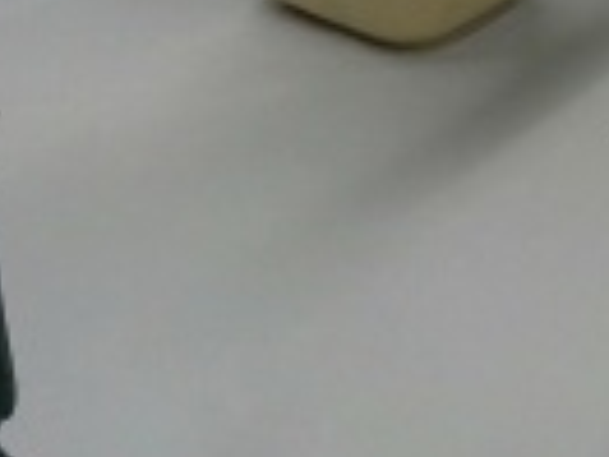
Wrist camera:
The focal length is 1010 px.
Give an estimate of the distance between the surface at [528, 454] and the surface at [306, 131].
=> approx 132 millimeters
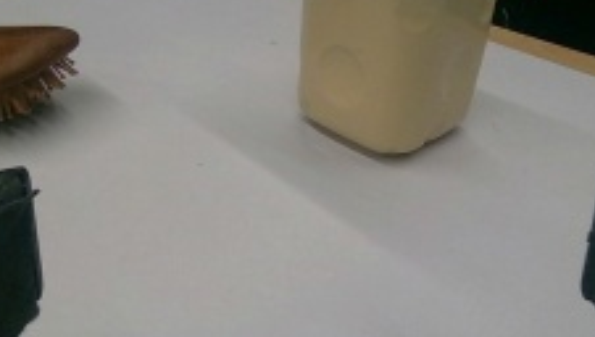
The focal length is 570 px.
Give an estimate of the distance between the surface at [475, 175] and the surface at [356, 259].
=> approx 98 millimeters
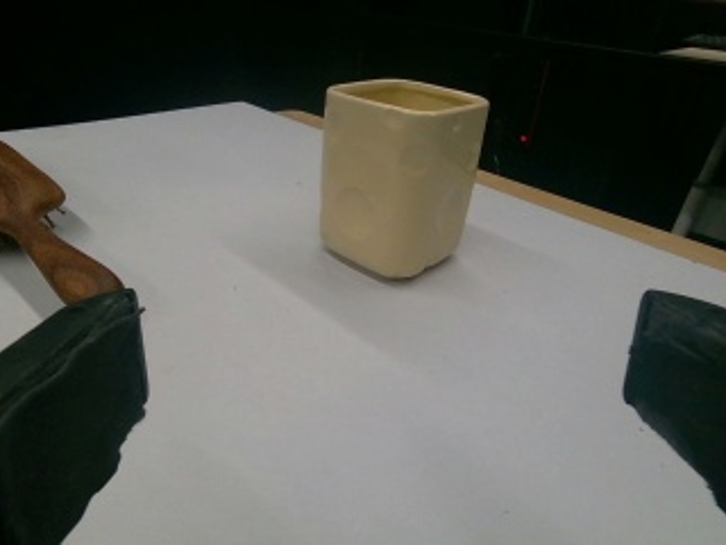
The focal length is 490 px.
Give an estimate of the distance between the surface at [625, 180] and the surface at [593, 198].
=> approx 104 millimeters
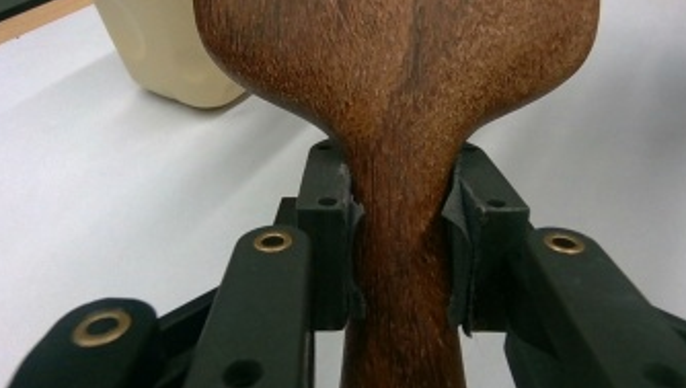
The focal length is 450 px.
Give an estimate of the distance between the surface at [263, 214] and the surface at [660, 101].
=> approx 235 millimeters
